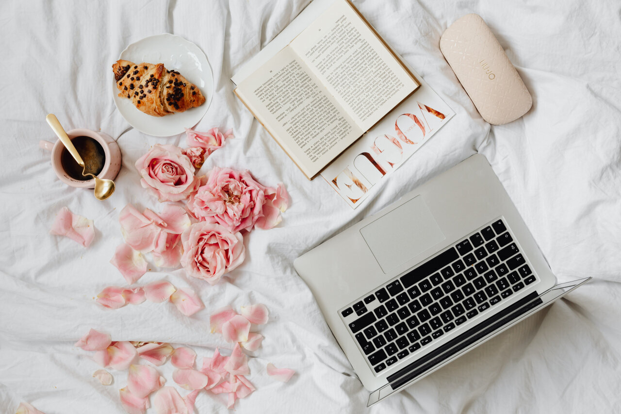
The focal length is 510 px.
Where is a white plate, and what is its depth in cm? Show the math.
Pixel: (172, 60)
Edges: (155, 136), (177, 37)
Apparent size = √((177 − 155)² + (136 − 37)²) = 101 px
Real size ≈ 15.6 cm
Distance = focal length × real size ÷ apparent size = 510 × 15.6 ÷ 101 = 78.8 cm
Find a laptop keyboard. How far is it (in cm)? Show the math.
Pixel: (437, 296)
Edges: (359, 342), (517, 249)
Apparent size = √((517 − 359)² + (342 − 249)²) = 183 px
Real size ≈ 27.3 cm
Distance = focal length × real size ÷ apparent size = 510 × 27.3 ÷ 183 = 76.1 cm
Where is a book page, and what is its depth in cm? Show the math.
Pixel: (299, 111)
Edges: (260, 68), (336, 155)
Apparent size = √((336 − 260)² + (155 − 68)²) = 116 px
Real size ≈ 17.4 cm
Distance = focal length × real size ÷ apparent size = 510 × 17.4 ÷ 116 = 76.5 cm
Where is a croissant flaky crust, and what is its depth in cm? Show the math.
Pixel: (155, 88)
Edges: (112, 70), (202, 104)
Apparent size = √((202 − 112)² + (104 − 70)²) = 96 px
Real size ≈ 14.0 cm
Distance = focal length × real size ÷ apparent size = 510 × 14.0 ÷ 96 = 74.4 cm
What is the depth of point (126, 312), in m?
0.784
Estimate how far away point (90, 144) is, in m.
0.766
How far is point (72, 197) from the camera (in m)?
0.803
